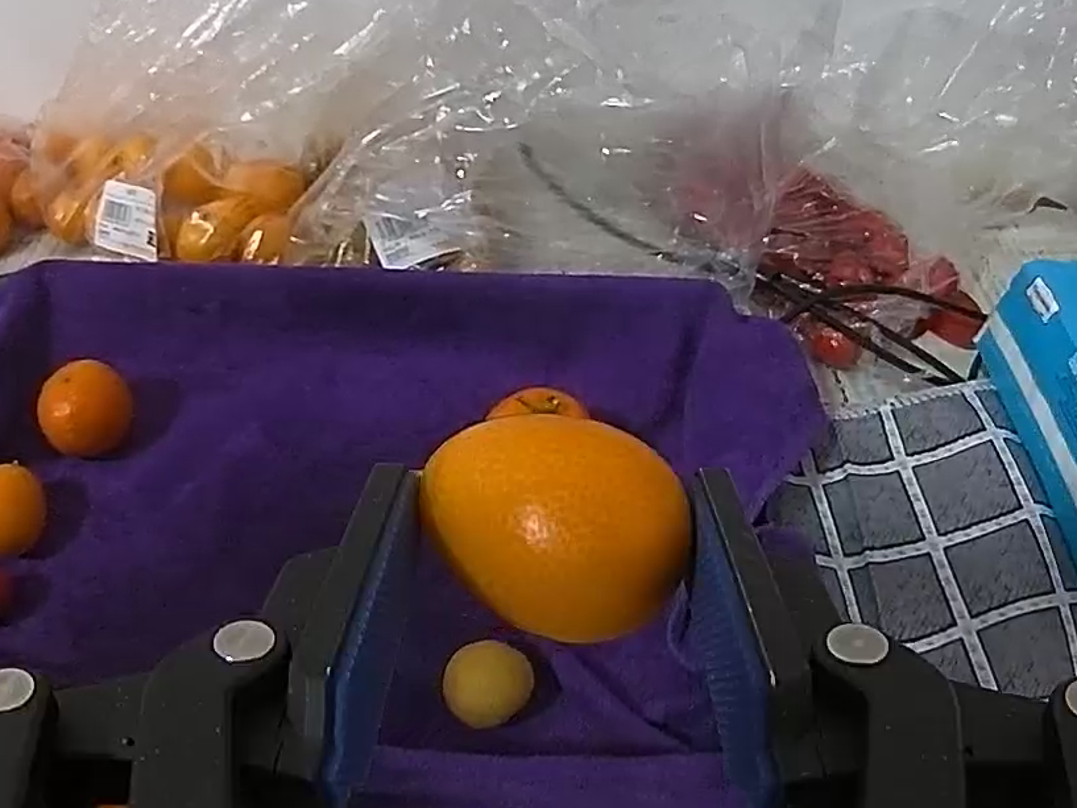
### check: width of the large orange @ <560, 518> < 0.05 meters? (yes/no)
Yes.

